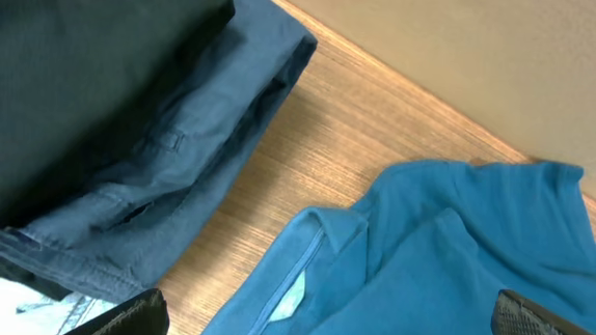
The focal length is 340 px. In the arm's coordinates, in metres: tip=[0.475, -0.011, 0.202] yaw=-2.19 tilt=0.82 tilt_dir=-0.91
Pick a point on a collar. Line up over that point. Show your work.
Collar: at (272, 272)
Spot straight below the gripper: (258, 300)
Error right in the image ~ 0.011 m
Error up in the image ~ 0.023 m
Image right, in the arm's axes = (cos(yaw), sin(yaw)) = (cos(-2.19), sin(-2.19)) = (-0.580, -0.814)
Image up, in the arm's axes = (-sin(yaw), cos(yaw)) = (0.814, -0.580)
Move = error right * image right + error up * image up = 0.011 * (-0.580, -0.814) + 0.023 * (0.814, -0.580) = (0.012, -0.022) m
Target = tip + move = (0.475, -0.011) + (0.012, -0.022) = (0.487, -0.033) m
Distance to move = sqrt(0.012**2 + (-0.022)**2) = 0.025 m
Lined up before moving (within 0.02 m)? 0.025 >= 0.02, so no
